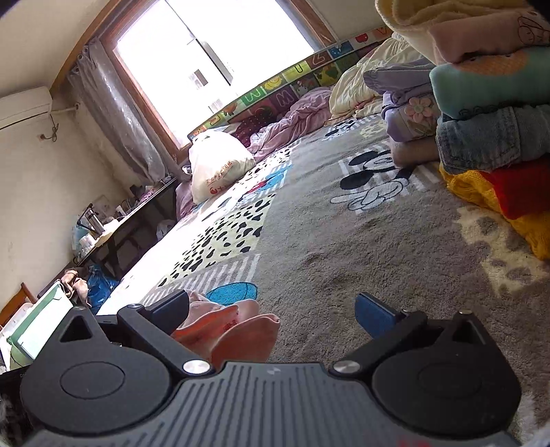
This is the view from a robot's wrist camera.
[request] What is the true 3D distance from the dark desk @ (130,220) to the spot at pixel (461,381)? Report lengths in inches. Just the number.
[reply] 70.4
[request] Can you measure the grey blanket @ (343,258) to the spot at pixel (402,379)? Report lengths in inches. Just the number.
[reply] 9.2
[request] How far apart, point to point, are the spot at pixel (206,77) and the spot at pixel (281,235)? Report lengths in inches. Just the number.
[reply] 69.5
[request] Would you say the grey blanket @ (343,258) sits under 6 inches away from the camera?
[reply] No.
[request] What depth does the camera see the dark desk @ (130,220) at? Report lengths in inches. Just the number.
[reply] 60.1
